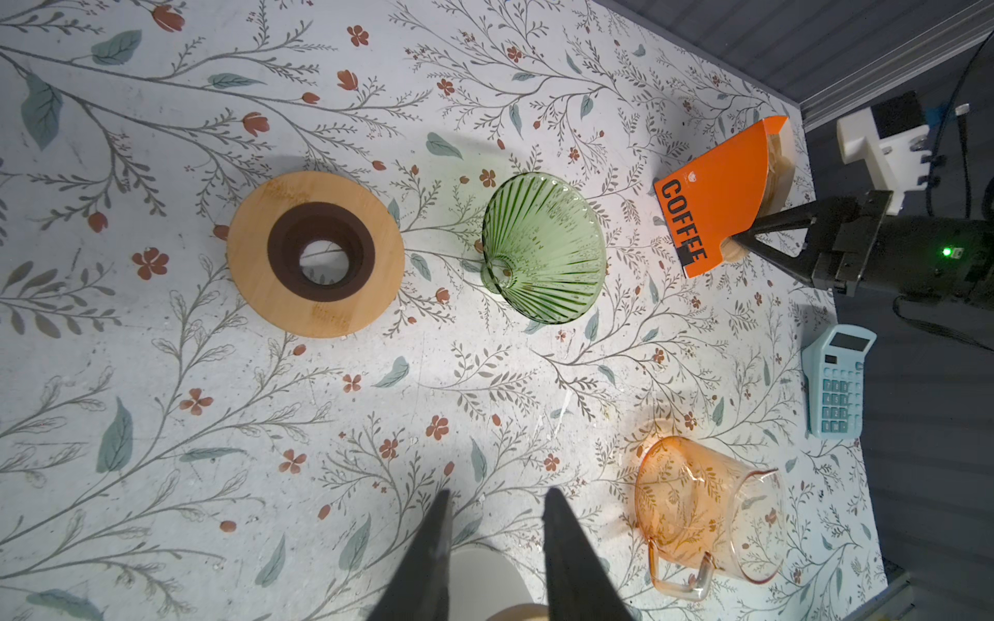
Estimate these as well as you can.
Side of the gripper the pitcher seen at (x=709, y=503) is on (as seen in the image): right
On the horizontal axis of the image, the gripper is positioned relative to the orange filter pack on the left.
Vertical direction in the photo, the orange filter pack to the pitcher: down.
